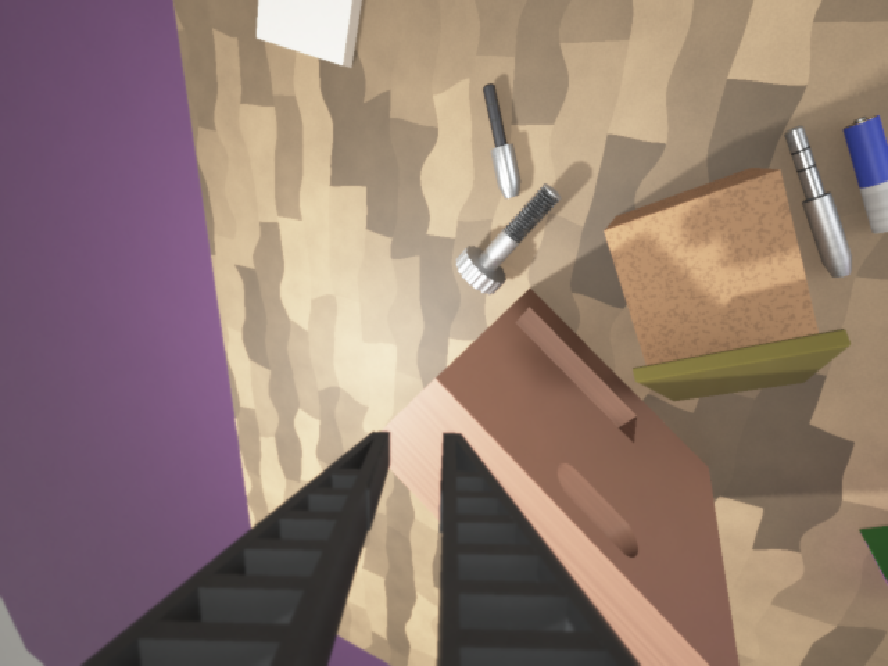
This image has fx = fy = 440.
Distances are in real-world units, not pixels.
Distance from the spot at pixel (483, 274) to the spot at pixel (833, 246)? Roughly 0.149 m.
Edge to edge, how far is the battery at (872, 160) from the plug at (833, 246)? Roughly 0.008 m.
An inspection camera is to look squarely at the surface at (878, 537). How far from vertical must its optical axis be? Roughly 90 deg.
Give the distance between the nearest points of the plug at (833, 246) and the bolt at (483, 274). Roughly 0.091 m.
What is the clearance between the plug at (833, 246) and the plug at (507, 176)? Roughly 0.111 m.
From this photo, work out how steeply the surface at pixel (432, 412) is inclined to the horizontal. Roughly 0 deg.
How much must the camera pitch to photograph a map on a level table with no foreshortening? Roughly 32 deg.
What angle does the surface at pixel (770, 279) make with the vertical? Roughly 90 deg.
